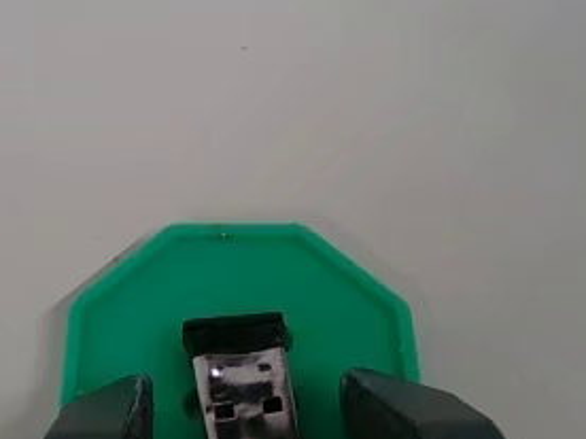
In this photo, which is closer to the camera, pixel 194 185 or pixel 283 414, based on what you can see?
pixel 283 414

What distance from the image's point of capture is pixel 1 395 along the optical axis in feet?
0.346

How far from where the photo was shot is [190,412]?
0.104 metres

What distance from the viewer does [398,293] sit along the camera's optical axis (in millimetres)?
120

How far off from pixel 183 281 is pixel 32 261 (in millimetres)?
23

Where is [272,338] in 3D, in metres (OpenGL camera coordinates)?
(-0.003, -0.015, -0.108)

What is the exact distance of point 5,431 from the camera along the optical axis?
4.03 inches

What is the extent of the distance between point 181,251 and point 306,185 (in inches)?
0.95

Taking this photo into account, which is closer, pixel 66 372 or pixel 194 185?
pixel 66 372

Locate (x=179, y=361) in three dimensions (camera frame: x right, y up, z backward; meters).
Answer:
(-0.015, -0.019, -0.108)

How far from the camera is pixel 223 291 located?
0.378 feet

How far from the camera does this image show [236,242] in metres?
0.120

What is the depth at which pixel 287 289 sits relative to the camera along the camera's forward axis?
11.6cm

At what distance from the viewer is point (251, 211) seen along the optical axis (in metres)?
0.127

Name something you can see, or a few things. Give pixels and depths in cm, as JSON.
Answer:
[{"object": "green disc", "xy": [238, 384], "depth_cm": 10.3}]

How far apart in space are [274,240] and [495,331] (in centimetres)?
3.3

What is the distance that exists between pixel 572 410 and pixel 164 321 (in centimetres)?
5.5

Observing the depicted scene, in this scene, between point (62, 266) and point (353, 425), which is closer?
point (353, 425)
